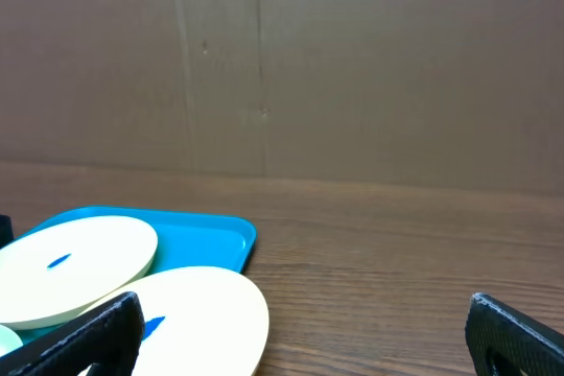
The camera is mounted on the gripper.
Measure how far the overhanging plate @ column 197, row 312 is from the gripper's fingertips. In cm, please. Just the number.
25.9

From fingertips to the back plate @ column 66, row 265, what's the distance, in cm? Just the number.
41.8

